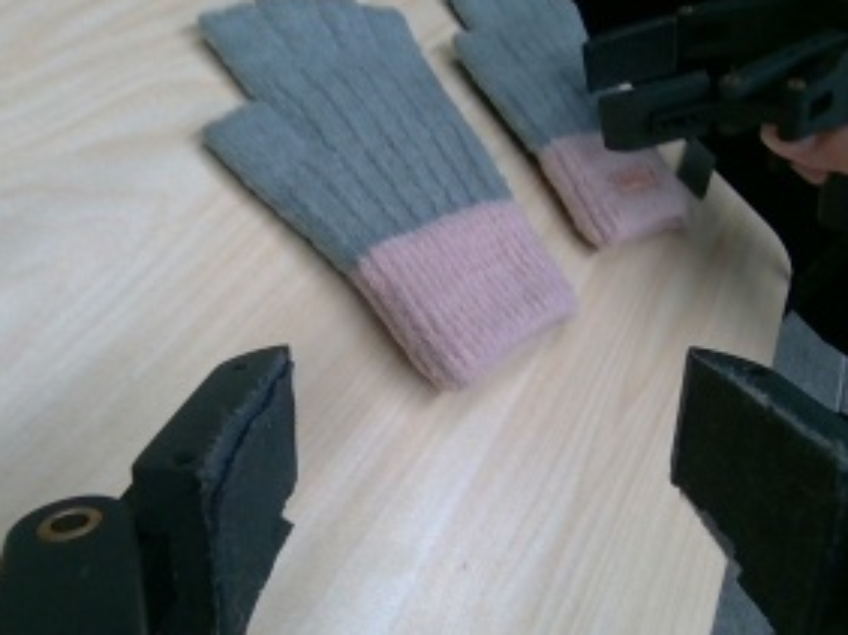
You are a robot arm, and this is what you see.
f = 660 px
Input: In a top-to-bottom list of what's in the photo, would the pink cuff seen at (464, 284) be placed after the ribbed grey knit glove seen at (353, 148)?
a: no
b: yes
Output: b
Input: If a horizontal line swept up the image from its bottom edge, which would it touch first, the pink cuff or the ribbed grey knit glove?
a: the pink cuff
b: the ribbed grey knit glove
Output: a
